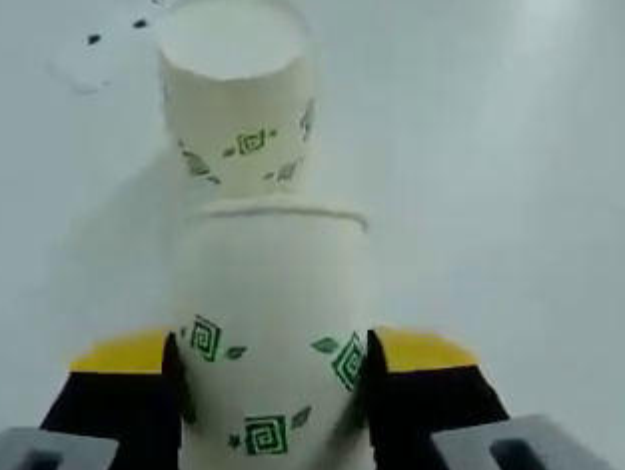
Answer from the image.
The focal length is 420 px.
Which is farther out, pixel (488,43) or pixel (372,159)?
pixel (488,43)

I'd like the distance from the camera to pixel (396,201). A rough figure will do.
202mm

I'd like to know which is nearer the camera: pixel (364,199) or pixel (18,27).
pixel (364,199)

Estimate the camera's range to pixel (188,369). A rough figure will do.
101mm

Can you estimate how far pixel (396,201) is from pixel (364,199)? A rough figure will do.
16mm

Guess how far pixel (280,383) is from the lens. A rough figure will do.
93mm

